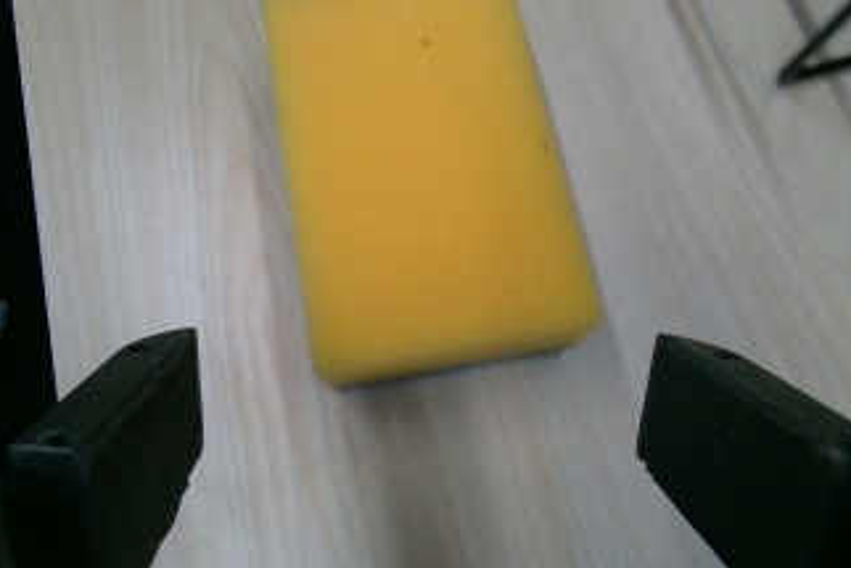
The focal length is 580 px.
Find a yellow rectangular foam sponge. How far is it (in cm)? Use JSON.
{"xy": [447, 281], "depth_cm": 14.2}
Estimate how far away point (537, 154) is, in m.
0.15
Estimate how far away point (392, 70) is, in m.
0.15
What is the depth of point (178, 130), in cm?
19.3
